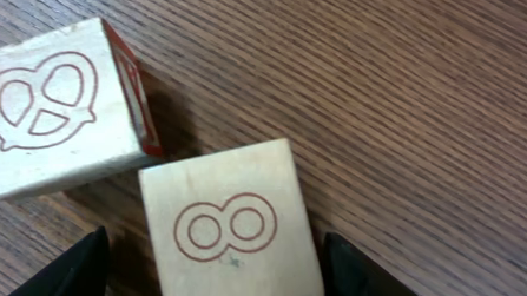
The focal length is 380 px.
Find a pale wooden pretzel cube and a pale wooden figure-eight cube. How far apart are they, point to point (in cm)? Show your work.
Pale wooden pretzel cube: pixel (54, 124), depth ≈ 7.4 cm
Pale wooden figure-eight cube: pixel (229, 236), depth ≈ 7.1 cm
Difference across the image ≈ 3.9 cm
Depth difference = 7.4 − 7.1 = 0.3 cm
Distance = √(difference across the image² + depth difference²) = √(3.9² + 0.3²) = 3.9 cm
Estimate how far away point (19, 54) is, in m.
0.076
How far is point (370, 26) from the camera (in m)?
0.106
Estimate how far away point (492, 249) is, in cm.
9.8
